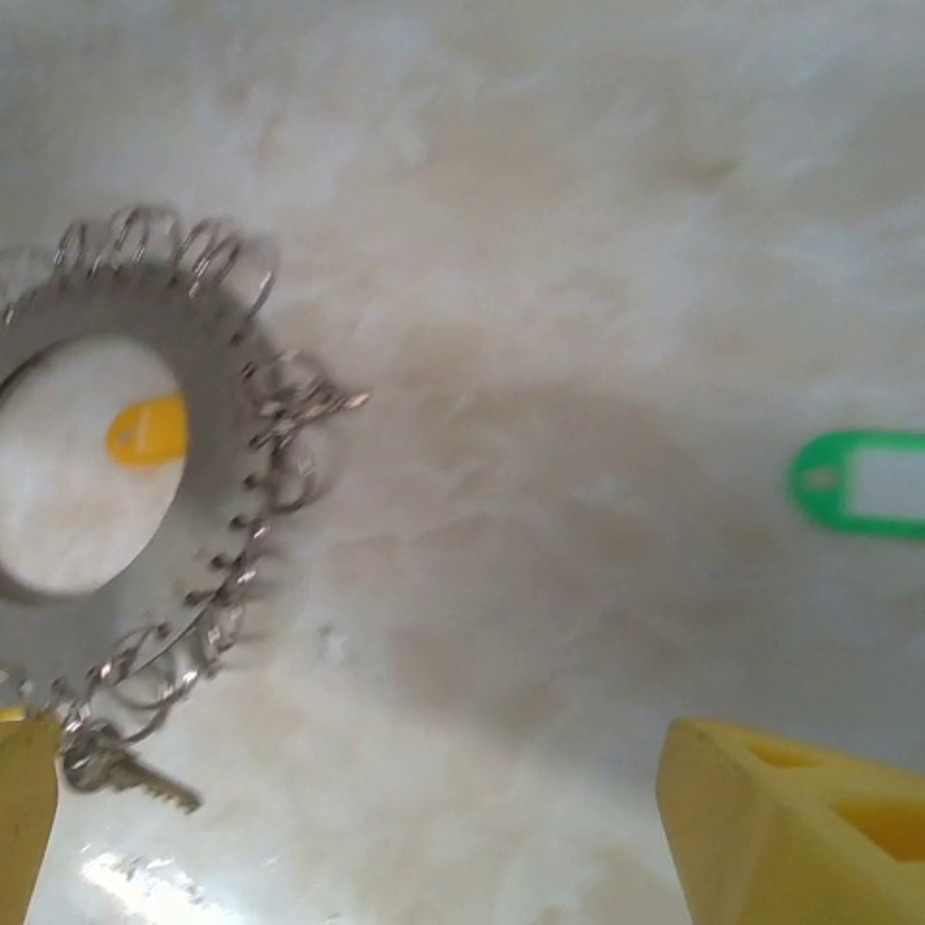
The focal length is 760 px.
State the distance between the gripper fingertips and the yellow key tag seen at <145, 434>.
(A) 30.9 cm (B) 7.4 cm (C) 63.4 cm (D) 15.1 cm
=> (D)
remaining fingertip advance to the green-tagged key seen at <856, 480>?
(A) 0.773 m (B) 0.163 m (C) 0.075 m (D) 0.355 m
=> (C)
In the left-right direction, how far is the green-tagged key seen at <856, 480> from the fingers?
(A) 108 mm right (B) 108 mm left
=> (A)
